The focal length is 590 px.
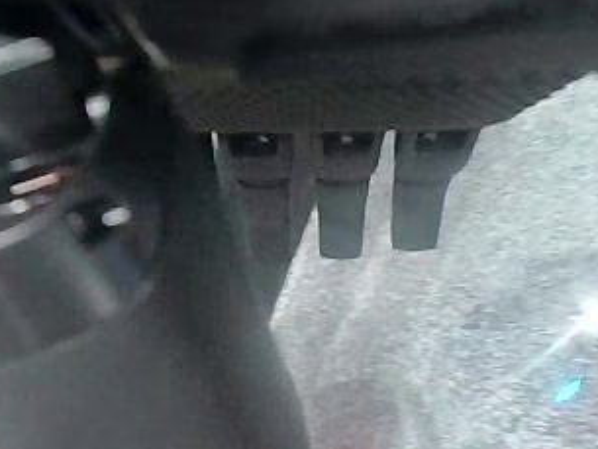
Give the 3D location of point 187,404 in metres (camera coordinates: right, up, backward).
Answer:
(-0.014, -0.022, -0.071)

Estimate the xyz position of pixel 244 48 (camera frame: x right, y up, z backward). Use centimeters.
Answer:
(-0.6, 1.7, -6.0)

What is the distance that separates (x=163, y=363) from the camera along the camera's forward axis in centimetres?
6.7

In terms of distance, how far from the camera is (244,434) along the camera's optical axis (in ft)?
0.26

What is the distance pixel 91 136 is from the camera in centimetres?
6.2

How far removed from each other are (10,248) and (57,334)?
1.1cm

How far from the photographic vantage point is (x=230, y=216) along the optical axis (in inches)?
3.42

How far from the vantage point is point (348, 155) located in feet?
0.36

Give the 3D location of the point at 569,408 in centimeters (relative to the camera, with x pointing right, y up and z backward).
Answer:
(22.4, -15.3, -48.3)

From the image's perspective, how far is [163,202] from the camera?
0.07 meters

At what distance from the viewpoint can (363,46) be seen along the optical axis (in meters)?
0.06

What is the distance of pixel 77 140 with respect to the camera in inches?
2.46

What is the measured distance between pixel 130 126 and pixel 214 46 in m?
0.01

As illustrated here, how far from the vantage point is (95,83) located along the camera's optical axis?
0.204 ft

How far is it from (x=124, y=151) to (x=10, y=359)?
2.5 centimetres

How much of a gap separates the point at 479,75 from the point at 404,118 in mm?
14

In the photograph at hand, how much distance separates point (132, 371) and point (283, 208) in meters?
0.06
